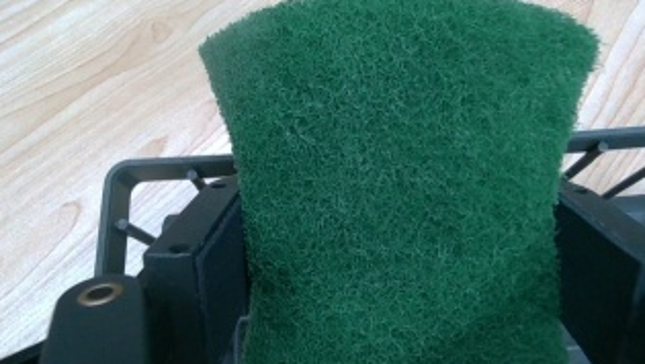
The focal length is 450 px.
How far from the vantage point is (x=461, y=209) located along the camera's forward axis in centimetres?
7.1

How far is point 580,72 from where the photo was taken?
7.3 cm

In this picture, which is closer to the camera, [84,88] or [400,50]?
[400,50]

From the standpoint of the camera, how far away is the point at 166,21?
25.9 cm

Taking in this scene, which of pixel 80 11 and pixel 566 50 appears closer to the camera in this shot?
pixel 566 50

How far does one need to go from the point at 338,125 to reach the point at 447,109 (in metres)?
0.018

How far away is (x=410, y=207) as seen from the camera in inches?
2.82

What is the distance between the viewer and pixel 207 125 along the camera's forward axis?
234 mm

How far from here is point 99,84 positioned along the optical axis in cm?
24.5

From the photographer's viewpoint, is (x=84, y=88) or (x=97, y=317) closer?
(x=97, y=317)

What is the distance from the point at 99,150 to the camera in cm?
23.1

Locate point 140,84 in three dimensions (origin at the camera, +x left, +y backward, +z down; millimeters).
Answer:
(97, -244, -52)

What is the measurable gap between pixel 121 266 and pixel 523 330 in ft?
0.299

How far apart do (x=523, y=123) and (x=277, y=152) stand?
0.134 ft

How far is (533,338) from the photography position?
0.073 meters

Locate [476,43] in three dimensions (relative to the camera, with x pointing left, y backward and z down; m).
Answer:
(-0.025, -0.070, -0.022)

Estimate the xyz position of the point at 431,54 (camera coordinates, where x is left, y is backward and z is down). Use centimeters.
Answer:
(-1.7, -7.0, -2.1)

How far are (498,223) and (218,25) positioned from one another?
22.6cm

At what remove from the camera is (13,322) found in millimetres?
203
